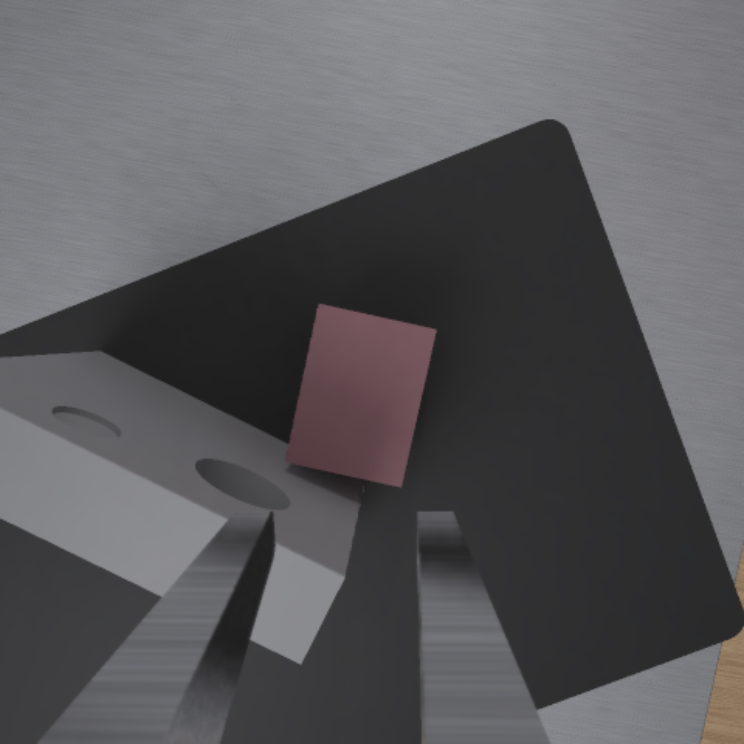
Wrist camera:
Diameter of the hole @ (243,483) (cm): 5 centimetres
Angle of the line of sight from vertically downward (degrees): 4°
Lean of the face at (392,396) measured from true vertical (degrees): 90°
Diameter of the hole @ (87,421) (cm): 3 centimetres
